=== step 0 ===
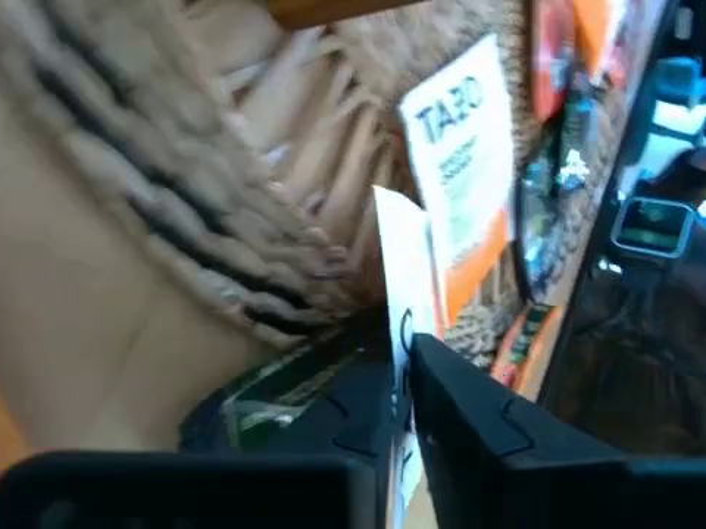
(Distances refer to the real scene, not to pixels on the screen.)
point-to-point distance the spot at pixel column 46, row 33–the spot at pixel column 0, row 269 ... 3.3 cm
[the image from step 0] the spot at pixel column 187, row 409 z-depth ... 9.6 cm
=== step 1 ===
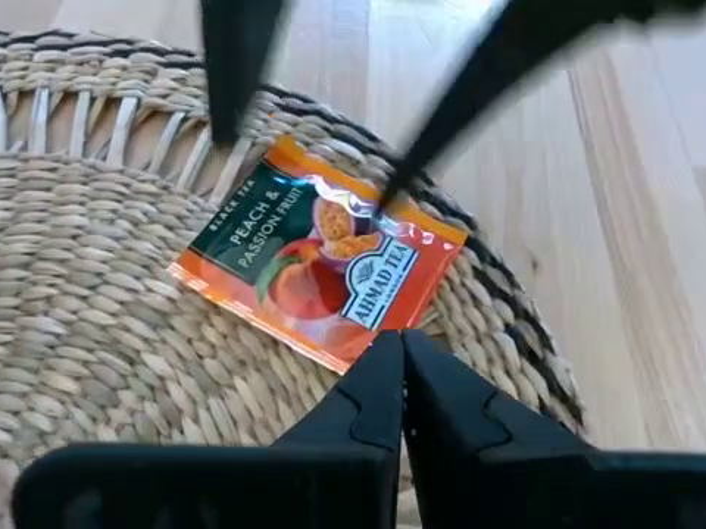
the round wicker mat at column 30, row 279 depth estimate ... 15.4 cm
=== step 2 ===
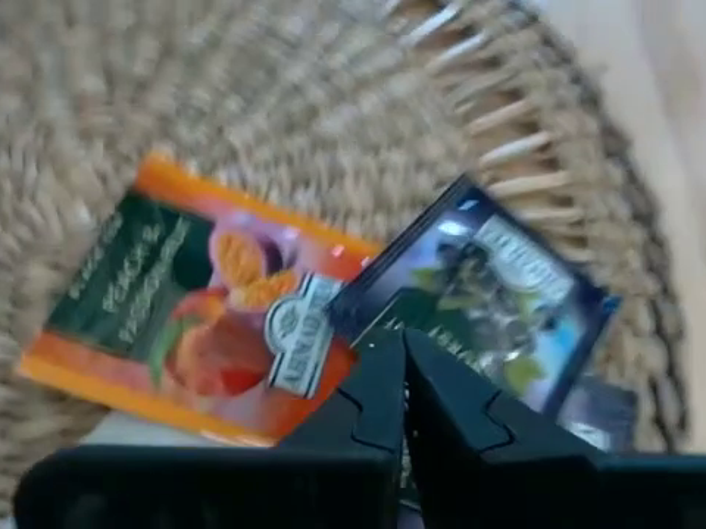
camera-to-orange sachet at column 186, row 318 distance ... 12.1 cm
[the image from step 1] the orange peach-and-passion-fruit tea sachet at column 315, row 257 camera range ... 16.3 cm
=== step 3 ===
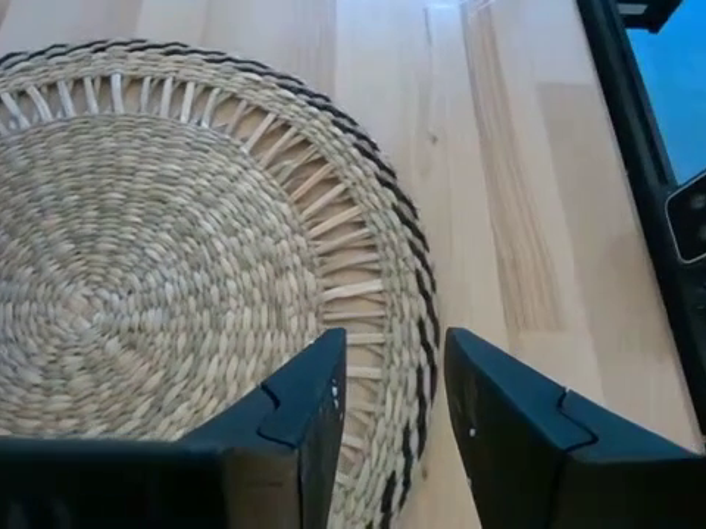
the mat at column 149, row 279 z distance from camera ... 24.9 cm
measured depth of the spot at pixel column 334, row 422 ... 8.5 cm
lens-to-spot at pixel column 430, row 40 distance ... 33.7 cm
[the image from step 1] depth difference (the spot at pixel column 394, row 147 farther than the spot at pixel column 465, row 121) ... 8.6 cm
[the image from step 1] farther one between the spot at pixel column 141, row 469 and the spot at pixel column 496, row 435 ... the spot at pixel column 496, row 435
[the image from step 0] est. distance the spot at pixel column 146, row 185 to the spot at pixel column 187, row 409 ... 4.6 cm
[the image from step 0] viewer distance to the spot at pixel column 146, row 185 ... 7.8 cm
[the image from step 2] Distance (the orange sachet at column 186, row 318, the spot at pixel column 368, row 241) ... 5.7 cm
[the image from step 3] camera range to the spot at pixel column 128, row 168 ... 27.7 cm
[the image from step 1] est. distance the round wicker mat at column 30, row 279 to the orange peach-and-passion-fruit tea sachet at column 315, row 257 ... 9.5 cm
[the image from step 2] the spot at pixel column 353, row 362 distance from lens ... 12.7 cm
